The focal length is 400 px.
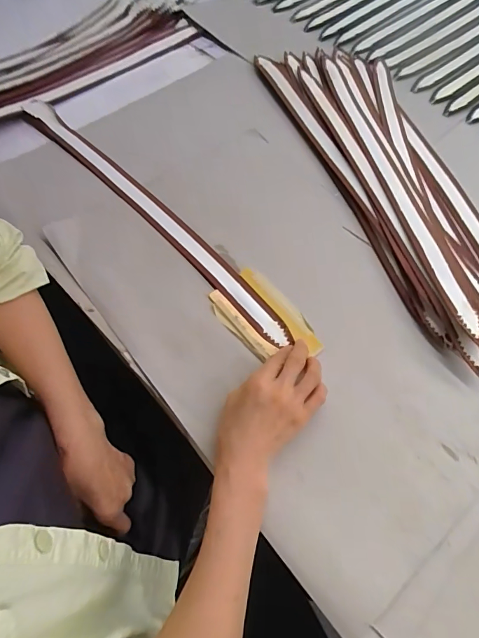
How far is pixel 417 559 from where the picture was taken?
14.08 inches

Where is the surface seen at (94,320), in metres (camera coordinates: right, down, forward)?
(-0.171, 0.002, 0.468)

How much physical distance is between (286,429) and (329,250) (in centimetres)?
28.4

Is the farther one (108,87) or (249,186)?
(108,87)

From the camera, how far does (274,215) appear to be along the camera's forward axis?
0.65 metres

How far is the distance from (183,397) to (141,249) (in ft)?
0.67

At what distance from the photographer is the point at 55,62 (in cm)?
82.5

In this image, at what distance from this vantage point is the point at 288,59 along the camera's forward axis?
714 mm

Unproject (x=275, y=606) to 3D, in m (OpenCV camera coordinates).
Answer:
(0.055, 0.443, 0.613)

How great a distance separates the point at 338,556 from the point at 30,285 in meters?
0.39

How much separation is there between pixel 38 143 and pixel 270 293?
0.45 m

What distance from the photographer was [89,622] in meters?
0.32

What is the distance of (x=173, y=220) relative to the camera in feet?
1.77

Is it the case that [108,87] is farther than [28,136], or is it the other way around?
[108,87]

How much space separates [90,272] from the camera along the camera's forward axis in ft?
1.61

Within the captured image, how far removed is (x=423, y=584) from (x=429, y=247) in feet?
1.21

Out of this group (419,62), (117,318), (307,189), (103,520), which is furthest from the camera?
(419,62)

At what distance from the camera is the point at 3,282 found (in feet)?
1.25

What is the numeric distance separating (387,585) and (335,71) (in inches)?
28.81

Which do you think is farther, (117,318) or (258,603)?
(258,603)

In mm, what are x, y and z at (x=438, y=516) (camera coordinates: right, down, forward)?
(187, 186, 375)

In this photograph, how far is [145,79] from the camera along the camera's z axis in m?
0.78

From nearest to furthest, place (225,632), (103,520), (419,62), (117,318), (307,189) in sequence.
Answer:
(225,632) → (103,520) → (117,318) → (307,189) → (419,62)
